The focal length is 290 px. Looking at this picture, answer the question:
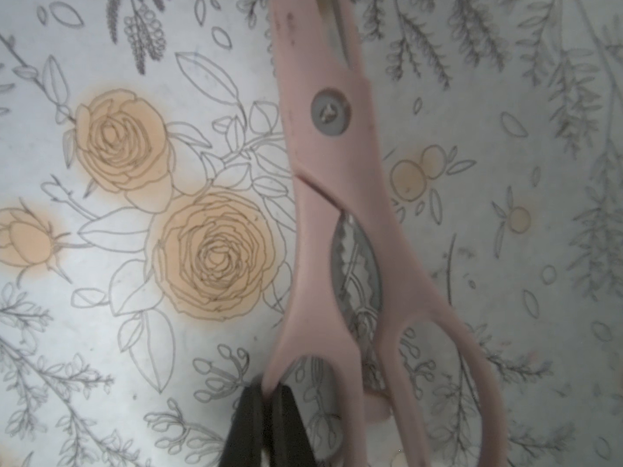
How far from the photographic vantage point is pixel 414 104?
0.099m

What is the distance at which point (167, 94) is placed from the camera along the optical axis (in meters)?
0.079

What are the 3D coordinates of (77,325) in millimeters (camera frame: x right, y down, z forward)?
(-71, 26, 79)

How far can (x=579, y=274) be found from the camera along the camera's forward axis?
0.397 ft

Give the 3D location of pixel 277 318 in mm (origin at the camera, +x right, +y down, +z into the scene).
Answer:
(-12, 26, 94)

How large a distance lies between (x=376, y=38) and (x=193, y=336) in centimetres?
10.2

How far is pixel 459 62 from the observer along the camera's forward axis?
0.101m

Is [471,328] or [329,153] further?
[471,328]

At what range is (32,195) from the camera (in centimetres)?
7.2

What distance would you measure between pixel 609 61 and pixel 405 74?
0.071 m

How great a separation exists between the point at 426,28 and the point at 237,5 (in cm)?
5.7

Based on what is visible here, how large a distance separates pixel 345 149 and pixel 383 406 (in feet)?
0.267

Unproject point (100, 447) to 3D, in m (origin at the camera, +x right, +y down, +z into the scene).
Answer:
(-0.068, 0.064, 0.084)

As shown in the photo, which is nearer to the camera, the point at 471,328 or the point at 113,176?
the point at 113,176

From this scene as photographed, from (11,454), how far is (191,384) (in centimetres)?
5.9

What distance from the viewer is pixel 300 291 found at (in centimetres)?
9.1

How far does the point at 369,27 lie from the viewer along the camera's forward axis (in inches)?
3.63

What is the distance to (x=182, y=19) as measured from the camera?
0.078 meters

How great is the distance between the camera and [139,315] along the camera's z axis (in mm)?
83

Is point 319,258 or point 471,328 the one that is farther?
point 471,328

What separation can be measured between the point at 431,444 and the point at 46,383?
0.132m
